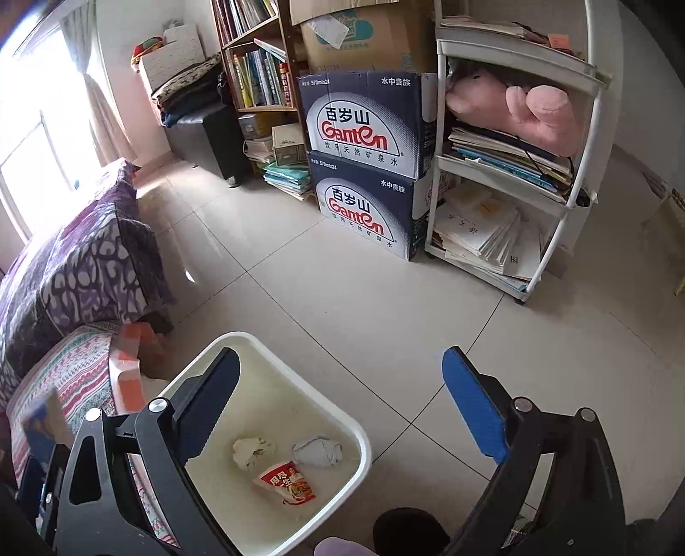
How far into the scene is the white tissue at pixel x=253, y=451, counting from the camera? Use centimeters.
34.5 cm
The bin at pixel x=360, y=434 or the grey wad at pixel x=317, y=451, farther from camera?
the grey wad
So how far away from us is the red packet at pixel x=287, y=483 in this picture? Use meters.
0.327 m
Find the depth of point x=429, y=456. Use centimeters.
37.7 cm
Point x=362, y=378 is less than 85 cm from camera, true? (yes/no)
yes
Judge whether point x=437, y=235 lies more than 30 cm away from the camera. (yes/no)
yes
